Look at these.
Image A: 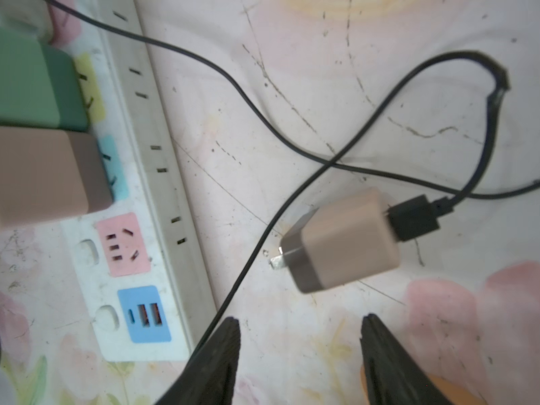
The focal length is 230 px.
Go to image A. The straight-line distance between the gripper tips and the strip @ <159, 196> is 0.102 metres.
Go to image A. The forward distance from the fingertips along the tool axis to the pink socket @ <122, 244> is 0.046 metres.
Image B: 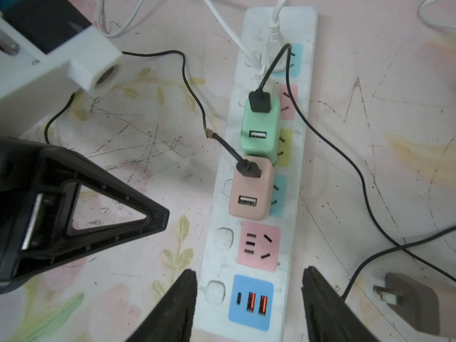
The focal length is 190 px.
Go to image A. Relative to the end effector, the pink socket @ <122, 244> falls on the left.
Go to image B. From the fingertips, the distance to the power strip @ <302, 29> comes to 0.228 metres.
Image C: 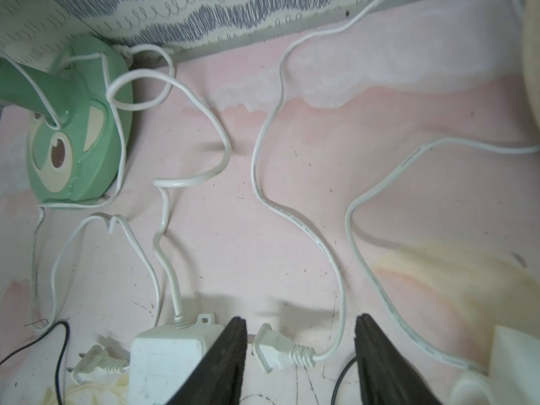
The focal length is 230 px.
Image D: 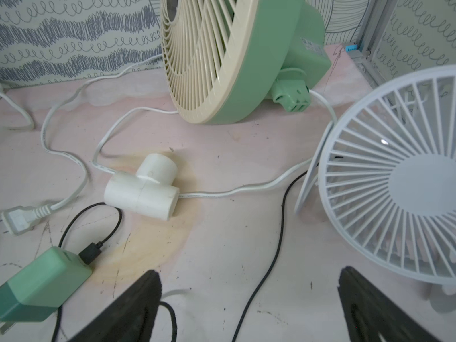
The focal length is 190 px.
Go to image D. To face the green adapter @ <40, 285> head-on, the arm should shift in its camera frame down.
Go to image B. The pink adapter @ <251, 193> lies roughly 0.060 metres from the fingertips.
